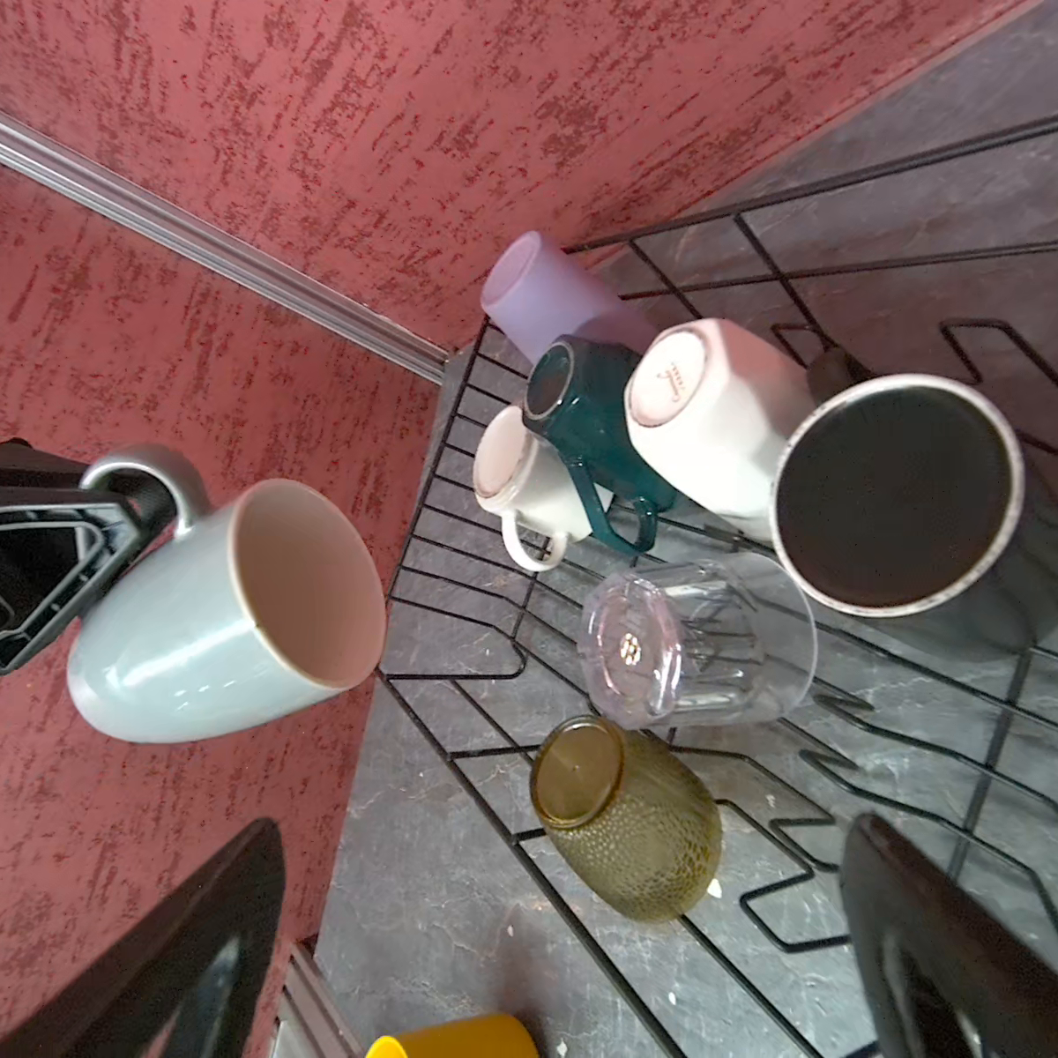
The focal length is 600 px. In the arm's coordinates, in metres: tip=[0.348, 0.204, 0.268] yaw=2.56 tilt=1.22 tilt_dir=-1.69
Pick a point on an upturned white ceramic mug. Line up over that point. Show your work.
Upturned white ceramic mug: pixel (523, 486)
Going straight down, the gripper lands at: (1039, 867)
Offset right in the picture ≈ -0.195 m
Offset up in the picture ≈ 0.222 m
Picture right, in the arm's axes = (cos(yaw), sin(yaw)) = (cos(2.56), sin(2.56)) = (-0.836, 0.549)
Picture up, in the arm's axes = (-sin(yaw), cos(yaw)) = (-0.549, -0.836)
Move = offset right * picture right + offset up * picture up = -0.195 * (-0.836, 0.549) + 0.222 * (-0.549, -0.836) = (0.041, -0.293) m
New position = tip + move = (0.348, 0.204) + (0.041, -0.293) = (0.389, -0.089) m
Length of the move = sqrt(0.041^2 + (-0.293)^2) = 0.296 m
Lined up already (within 0.02 m)? 0.296 >= 0.02, so no
